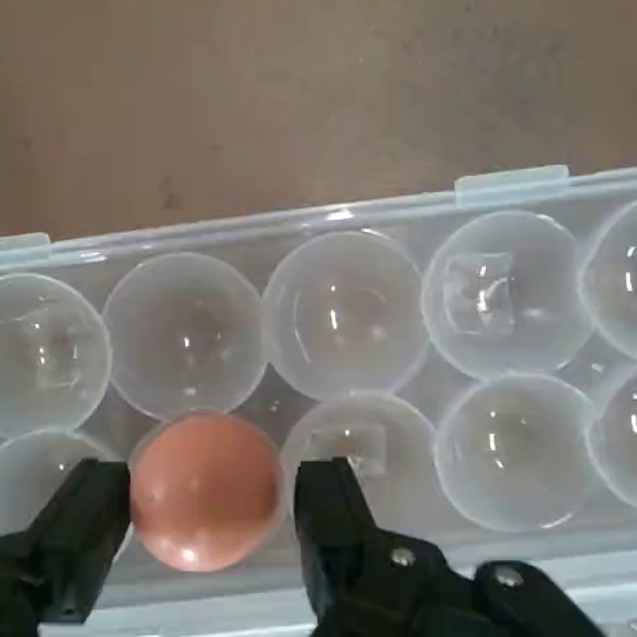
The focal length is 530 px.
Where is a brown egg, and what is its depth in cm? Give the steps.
Position in the image: (207, 478)
Endpoints: (205, 412), (205, 570)
Apparent size = 570 - 412 = 158 px
Real size ~ 4.0 cm
Depth = focal length * real size / apparent size = 530 * 4.0 / 158 = 13.4 cm
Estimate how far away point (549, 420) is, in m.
0.164
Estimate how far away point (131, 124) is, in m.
0.178
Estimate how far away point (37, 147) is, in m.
0.179
